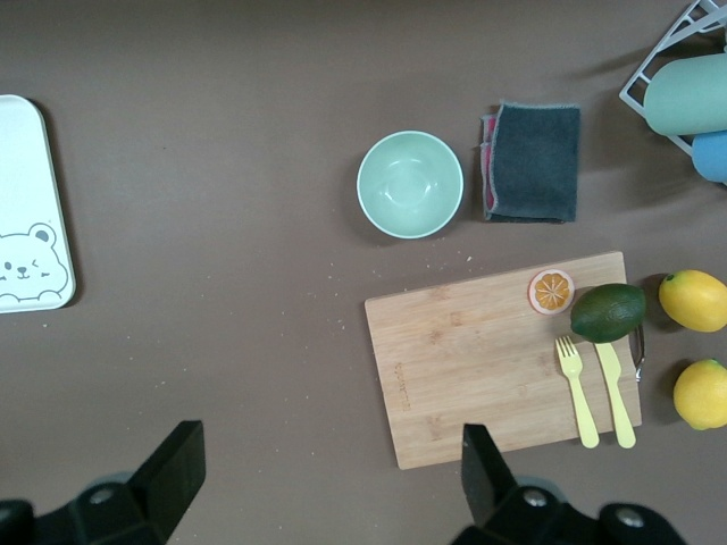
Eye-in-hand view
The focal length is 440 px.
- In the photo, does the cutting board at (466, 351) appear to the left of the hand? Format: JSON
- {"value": false}
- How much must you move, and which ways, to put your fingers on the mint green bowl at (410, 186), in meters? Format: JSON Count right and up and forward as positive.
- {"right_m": 0.07, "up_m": 0.12, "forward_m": 0.39}
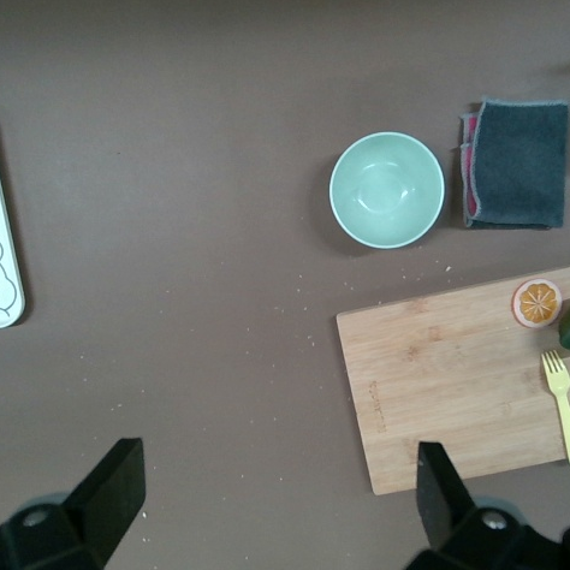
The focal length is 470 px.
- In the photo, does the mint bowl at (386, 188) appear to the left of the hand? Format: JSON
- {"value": false}
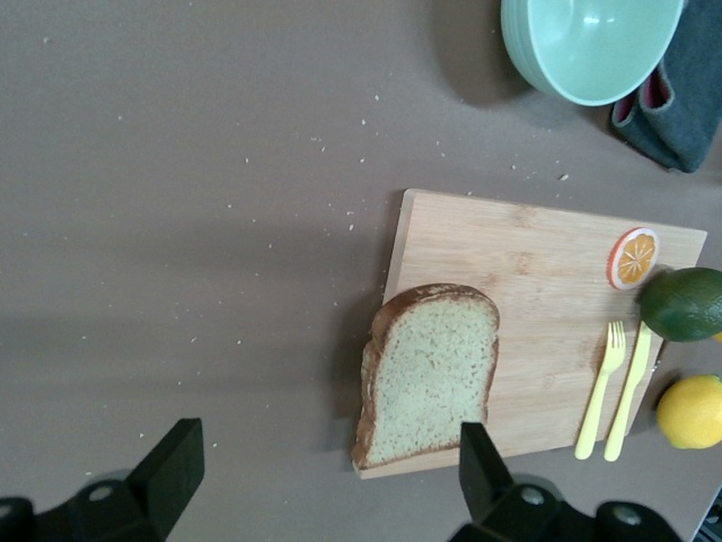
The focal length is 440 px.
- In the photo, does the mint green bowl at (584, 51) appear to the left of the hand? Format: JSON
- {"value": false}
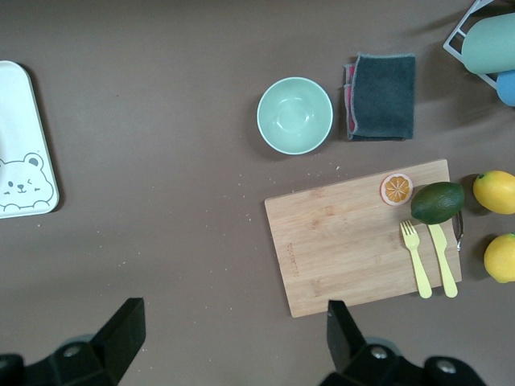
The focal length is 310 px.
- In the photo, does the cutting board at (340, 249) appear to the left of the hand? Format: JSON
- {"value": false}
